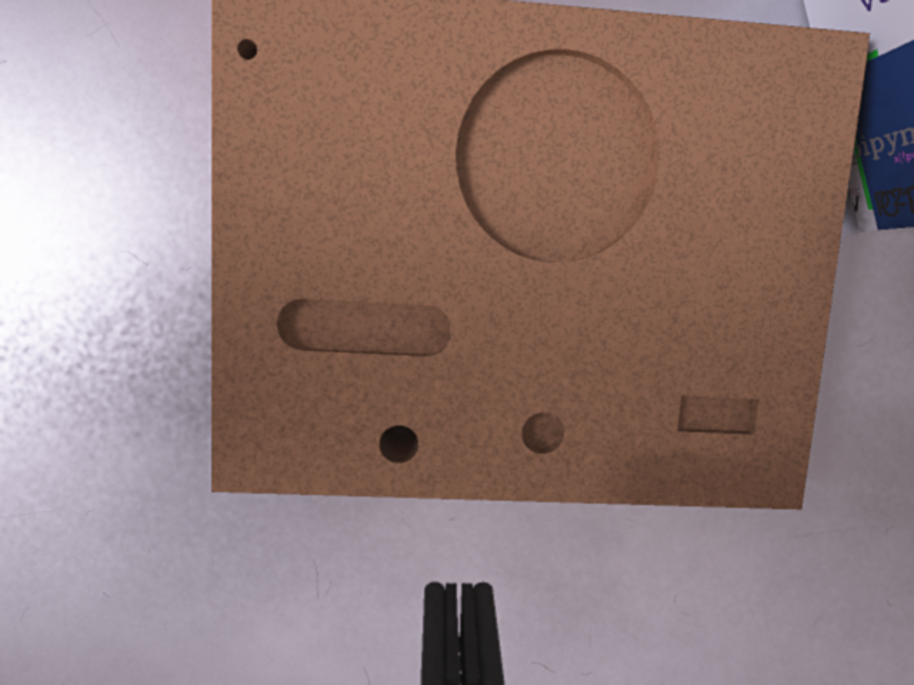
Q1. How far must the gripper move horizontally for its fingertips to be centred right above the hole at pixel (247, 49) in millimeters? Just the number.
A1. 127

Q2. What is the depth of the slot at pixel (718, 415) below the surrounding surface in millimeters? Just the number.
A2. 4

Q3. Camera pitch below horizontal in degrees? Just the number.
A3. 82

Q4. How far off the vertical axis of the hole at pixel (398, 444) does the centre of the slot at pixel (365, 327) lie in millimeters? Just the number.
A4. 33

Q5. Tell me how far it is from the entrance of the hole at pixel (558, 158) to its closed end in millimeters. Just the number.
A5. 4

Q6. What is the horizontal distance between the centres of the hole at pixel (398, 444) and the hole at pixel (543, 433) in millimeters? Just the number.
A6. 40

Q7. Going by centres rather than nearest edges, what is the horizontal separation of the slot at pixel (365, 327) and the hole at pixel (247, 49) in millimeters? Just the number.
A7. 74

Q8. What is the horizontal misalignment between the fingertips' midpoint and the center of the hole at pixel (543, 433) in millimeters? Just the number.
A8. 32

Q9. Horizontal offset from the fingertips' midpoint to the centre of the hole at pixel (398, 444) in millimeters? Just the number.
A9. 20

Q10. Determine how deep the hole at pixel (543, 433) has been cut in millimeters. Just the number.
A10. 5

